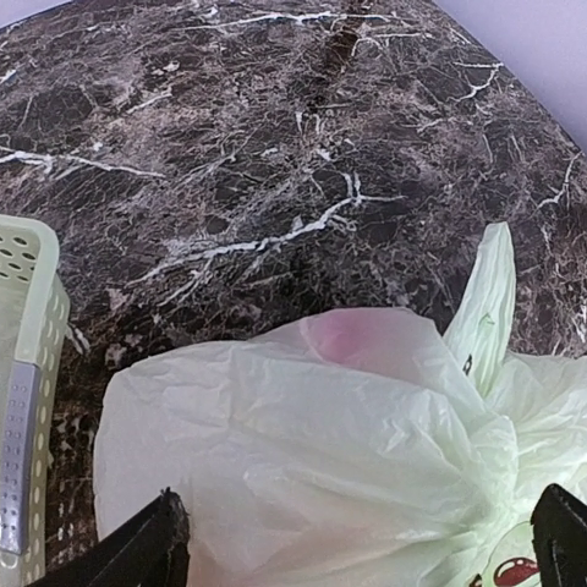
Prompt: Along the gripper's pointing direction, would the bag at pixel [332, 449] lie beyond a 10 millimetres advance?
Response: Yes

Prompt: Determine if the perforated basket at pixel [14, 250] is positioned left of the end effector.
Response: Yes

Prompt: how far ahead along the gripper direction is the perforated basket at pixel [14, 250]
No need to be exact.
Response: 10 centimetres

